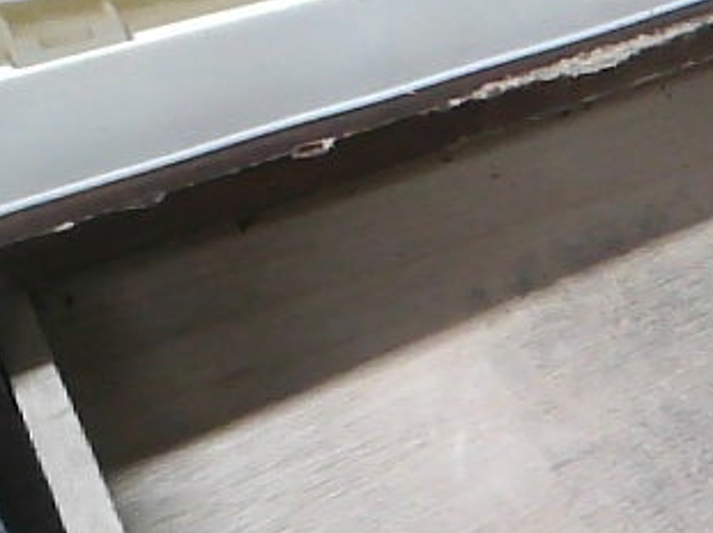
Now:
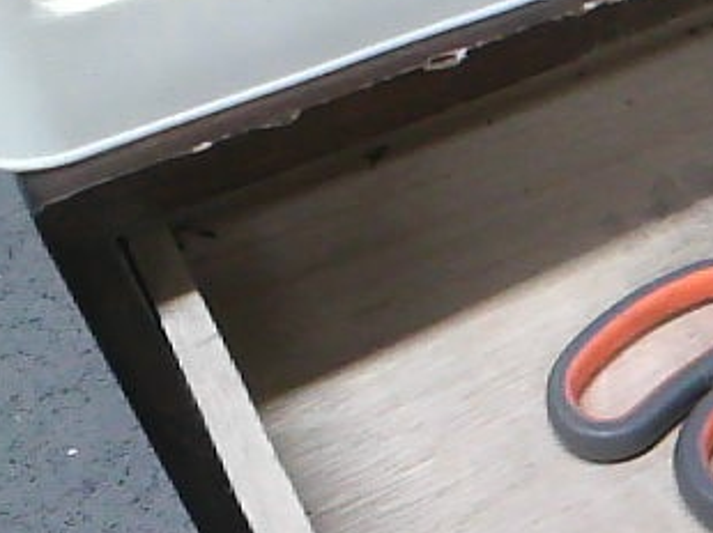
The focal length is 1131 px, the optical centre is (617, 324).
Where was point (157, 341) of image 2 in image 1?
[9, 414]
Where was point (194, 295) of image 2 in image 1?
[49, 367]
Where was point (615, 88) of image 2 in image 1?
[486, 164]
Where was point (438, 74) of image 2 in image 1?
[305, 162]
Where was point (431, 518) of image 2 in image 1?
out of view
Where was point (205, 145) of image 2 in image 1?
[68, 225]
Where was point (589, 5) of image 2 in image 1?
[455, 102]
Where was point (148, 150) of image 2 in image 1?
[8, 228]
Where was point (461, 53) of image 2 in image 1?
[328, 143]
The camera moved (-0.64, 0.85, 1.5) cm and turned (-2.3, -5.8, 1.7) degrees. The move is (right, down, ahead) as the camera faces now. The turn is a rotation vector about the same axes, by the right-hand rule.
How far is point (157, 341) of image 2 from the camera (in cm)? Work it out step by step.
Same point in image 1: (9, 414)
Lens distortion: small
Corrected for the turn = (9, 414) rotated by (2.3, 5.8, -1.7) degrees = (153, 381)
Disparity in y = 381 − 341 = 40 px
Pixels from centre = 381 − 324 = 57 px
Depth = (focal length × move down − pixels from centre × move ahead) ÷ disparity = (1131 × 0.85 − 57 × 1.5) ÷ 40 = (961.35 − 85.5) ÷ 40 = 875.85 ÷ 40 = 21.9 cm
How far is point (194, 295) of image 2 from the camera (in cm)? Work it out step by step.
Same point in image 1: (49, 367)
Lens distortion: small
Corrected for the turn = (49, 367) rotated by (2.3, 5.8, -1.7) degrees = (187, 335)
Disparity in y = 335 − 295 = 40 px
Pixels from centre = 335 − 324 = 11 px
Depth = (focal length × move down − pixels from centre × move ahead) ÷ disparity = (1131 × 0.85 − 11 × 1.5) ÷ 40 = (961.35 − 16.5) ÷ 40 = 944.85 ÷ 40 = 23.6 cm
